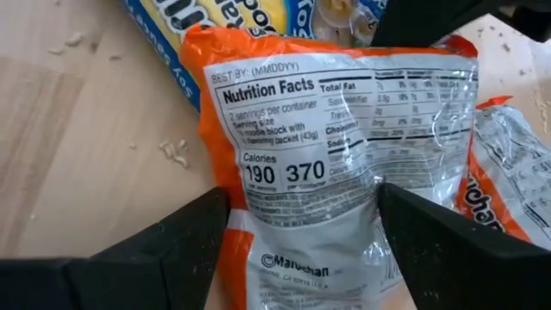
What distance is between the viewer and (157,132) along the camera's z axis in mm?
105

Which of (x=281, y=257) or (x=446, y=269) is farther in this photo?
(x=281, y=257)

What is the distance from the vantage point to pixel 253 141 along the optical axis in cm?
9.2

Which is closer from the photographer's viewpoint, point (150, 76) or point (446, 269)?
point (446, 269)

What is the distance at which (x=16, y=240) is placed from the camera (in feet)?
0.259

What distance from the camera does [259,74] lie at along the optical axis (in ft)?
0.290

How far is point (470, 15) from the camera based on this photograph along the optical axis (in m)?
0.112

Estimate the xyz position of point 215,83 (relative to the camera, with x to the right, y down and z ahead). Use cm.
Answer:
(-1.9, -2.3, 9.0)

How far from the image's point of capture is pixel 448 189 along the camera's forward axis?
0.121 m

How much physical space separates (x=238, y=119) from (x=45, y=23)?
0.254 feet

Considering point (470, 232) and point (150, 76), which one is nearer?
point (470, 232)

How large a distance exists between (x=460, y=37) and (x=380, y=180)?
0.074 m

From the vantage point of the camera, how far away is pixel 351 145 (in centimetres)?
9.8

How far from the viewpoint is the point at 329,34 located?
0.429 ft

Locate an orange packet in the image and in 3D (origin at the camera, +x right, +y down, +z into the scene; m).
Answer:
[344, 155], at (0.024, 0.000, 0.097)

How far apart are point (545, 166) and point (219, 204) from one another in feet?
0.587

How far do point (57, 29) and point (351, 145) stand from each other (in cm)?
11.2

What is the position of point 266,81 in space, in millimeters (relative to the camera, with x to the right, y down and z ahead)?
(-3, -24, 88)
